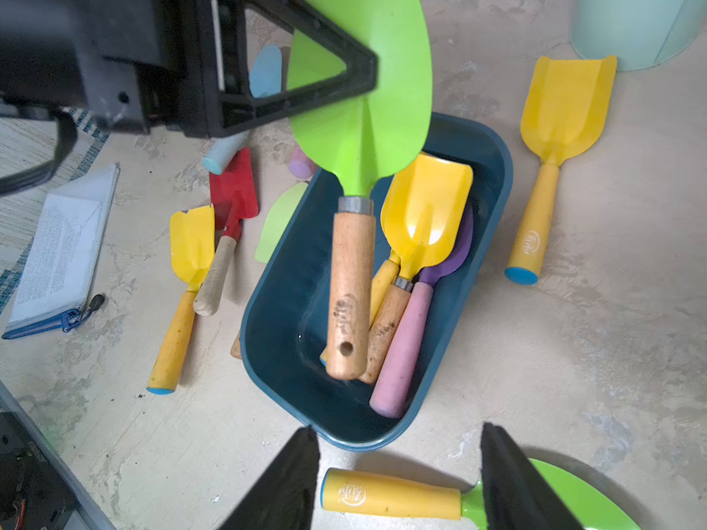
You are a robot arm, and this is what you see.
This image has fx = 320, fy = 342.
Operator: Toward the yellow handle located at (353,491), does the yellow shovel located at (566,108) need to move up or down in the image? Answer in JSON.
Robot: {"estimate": "down"}
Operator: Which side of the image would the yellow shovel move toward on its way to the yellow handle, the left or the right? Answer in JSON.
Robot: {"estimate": "left"}
